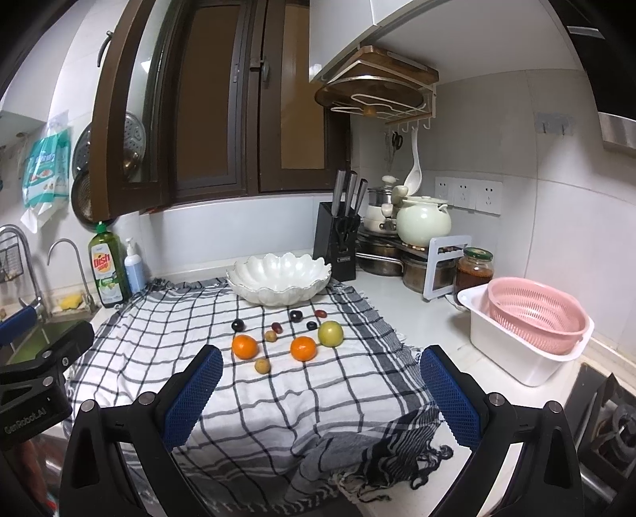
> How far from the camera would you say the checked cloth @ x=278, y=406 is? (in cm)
roughly 30.5 cm
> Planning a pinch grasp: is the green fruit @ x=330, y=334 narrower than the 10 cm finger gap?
yes
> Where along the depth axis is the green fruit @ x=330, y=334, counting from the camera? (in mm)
roughly 430 mm
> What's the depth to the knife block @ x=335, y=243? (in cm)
roughly 69.9 cm
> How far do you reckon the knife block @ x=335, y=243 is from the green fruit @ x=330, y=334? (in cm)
roughly 33.4 cm
